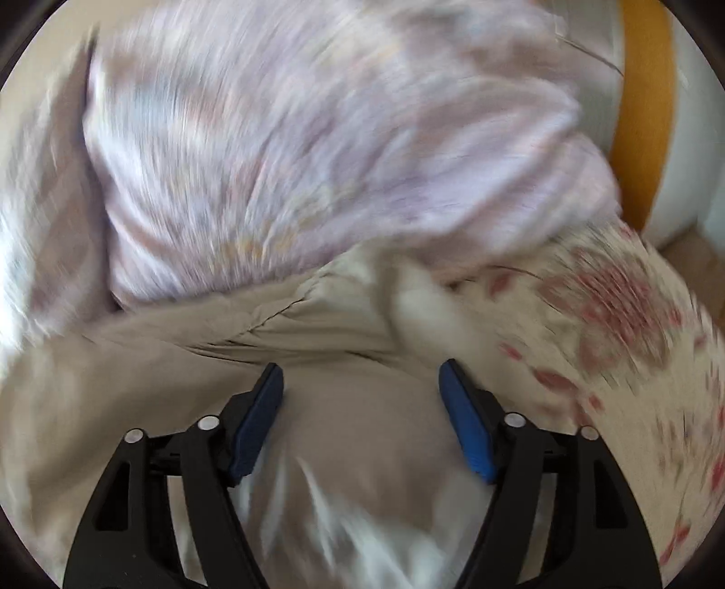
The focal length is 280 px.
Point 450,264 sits 0.196 meters from the camera.
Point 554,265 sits 0.201 meters from the camera.
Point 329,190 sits 0.170 meters from the camera.
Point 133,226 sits 0.161 meters from the camera.
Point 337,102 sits 0.137 meters from the camera.
